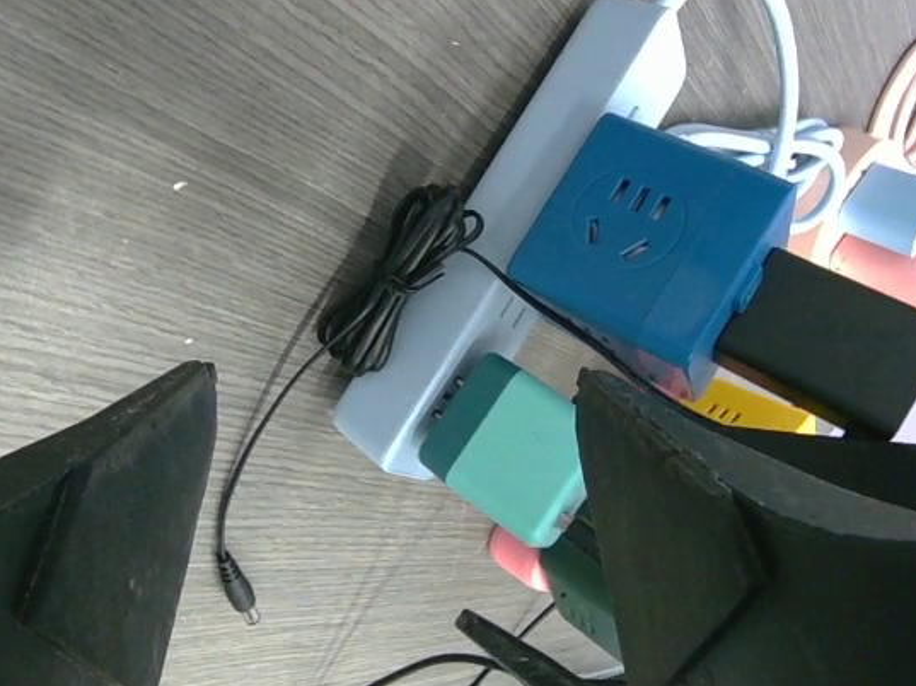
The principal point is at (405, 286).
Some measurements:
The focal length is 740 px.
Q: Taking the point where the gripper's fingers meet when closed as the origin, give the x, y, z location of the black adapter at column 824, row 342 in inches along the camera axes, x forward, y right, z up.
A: [1.7, 4.4, 0.1]
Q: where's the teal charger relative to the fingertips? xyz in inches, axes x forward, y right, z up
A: [2.6, 1.2, -1.2]
